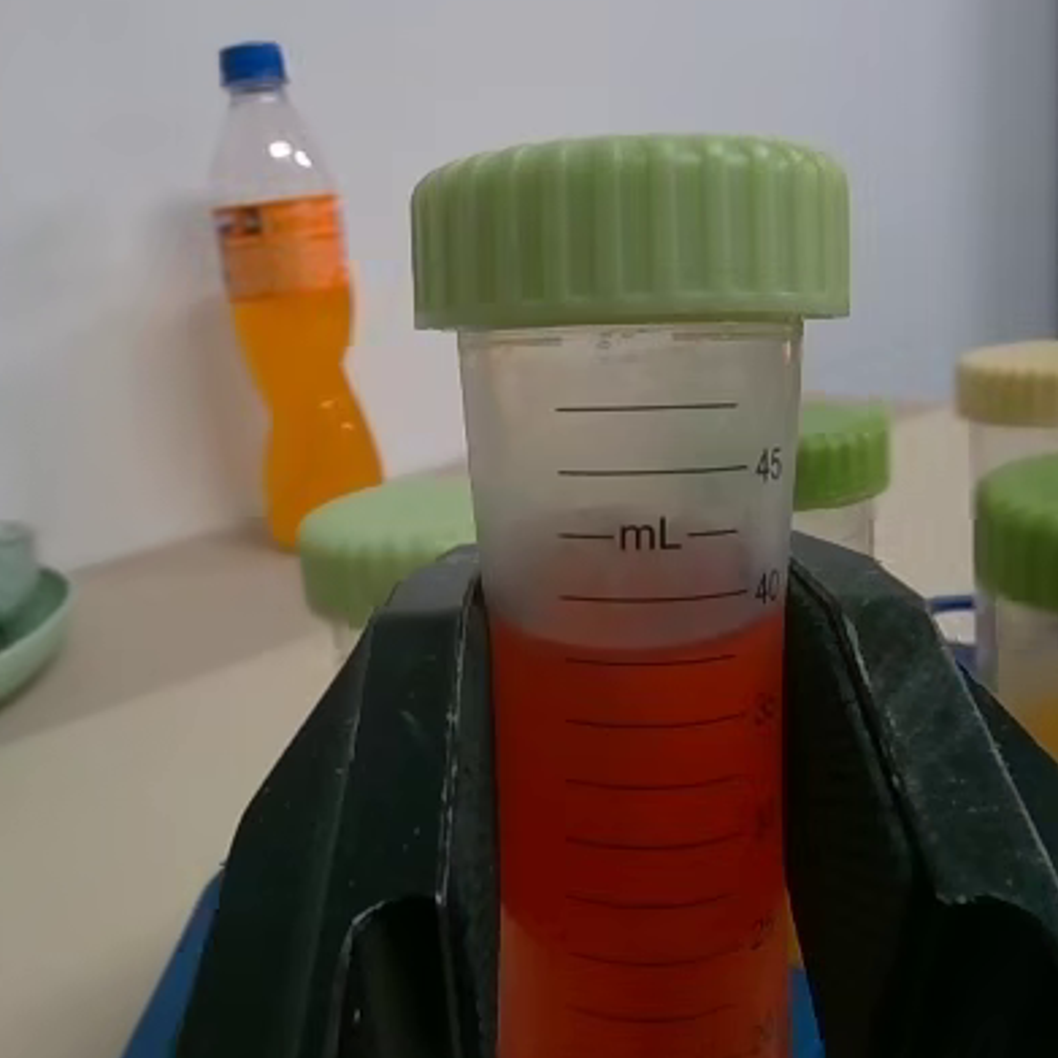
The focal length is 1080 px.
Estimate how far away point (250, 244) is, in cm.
50.2
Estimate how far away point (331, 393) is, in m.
0.54
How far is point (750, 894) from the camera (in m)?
0.08
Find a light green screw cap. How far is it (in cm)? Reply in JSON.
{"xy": [580, 231], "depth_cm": 6.9}
